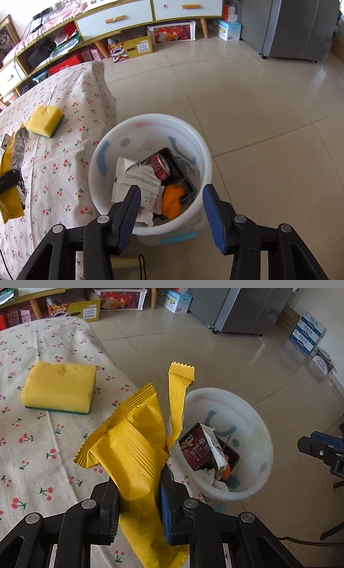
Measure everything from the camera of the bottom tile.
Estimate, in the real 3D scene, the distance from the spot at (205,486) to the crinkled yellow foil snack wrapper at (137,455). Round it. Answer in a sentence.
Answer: A straight line from the spot at (205,486) to the crinkled yellow foil snack wrapper at (137,455) would be 0.15 m long.
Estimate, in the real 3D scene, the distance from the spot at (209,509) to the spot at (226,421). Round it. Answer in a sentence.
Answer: A straight line from the spot at (209,509) to the spot at (226,421) would be 0.31 m long.
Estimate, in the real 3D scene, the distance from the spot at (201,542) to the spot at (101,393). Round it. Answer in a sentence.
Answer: A straight line from the spot at (201,542) to the spot at (101,393) would be 0.22 m long.
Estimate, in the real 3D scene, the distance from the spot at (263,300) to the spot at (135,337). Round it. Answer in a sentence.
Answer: A straight line from the spot at (263,300) to the spot at (135,337) would be 1.10 m long.
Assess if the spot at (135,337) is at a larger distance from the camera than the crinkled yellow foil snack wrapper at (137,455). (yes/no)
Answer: yes
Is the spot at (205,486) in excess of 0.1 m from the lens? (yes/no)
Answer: yes
